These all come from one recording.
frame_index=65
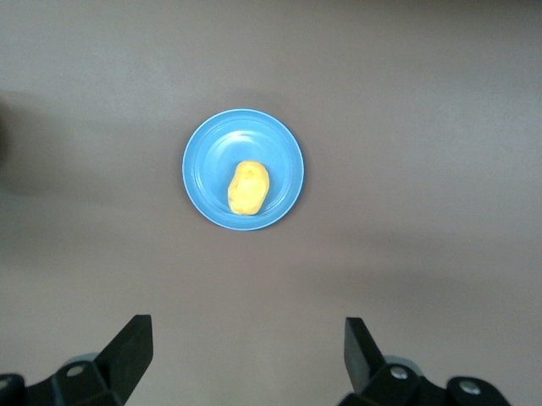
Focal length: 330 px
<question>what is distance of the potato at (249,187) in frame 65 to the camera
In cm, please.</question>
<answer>51.0</answer>
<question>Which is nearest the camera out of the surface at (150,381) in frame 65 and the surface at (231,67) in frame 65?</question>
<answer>surface at (231,67) in frame 65</answer>
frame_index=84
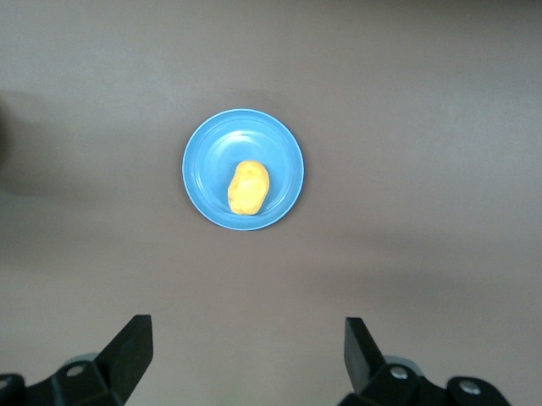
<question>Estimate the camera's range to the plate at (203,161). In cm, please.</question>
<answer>54.2</answer>
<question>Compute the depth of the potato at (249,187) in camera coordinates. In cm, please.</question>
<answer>51.0</answer>
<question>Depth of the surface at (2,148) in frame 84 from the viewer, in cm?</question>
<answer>55.9</answer>
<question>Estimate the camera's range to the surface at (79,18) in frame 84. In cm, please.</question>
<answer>52.0</answer>
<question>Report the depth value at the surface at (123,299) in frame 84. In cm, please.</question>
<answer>59.9</answer>
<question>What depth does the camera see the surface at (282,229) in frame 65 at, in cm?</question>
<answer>56.9</answer>
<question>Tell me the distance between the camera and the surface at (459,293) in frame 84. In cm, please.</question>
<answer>58.1</answer>
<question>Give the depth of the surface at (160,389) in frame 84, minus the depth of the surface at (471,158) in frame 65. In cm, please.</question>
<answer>8.7</answer>
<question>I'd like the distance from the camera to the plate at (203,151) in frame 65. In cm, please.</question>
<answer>53.8</answer>
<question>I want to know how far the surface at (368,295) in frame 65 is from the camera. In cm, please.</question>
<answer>58.6</answer>
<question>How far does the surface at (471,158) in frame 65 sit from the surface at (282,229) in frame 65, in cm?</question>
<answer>33.7</answer>
